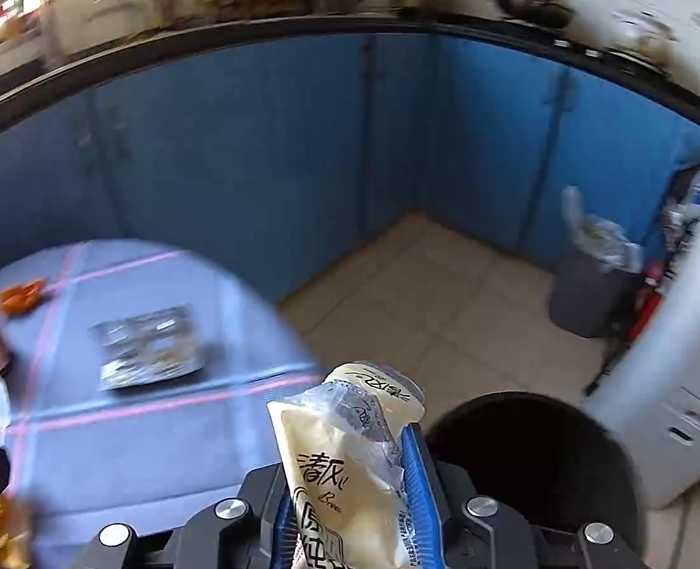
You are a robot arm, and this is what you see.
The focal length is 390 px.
Can you see whether the open black bin at (533,464) or the spot at pixel (328,255) is farther from the camera? -> The spot at pixel (328,255).
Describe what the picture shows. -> A black and blue gripper holds a printed cream wrapper near a round black bin, with a cloth-covered table to the left, blue cabinets behind and a small lined bin on the tiled floor.
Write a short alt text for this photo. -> A gripper holds a crumpled cream plastic wrapper beside an open black bin.
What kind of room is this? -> A kitchen
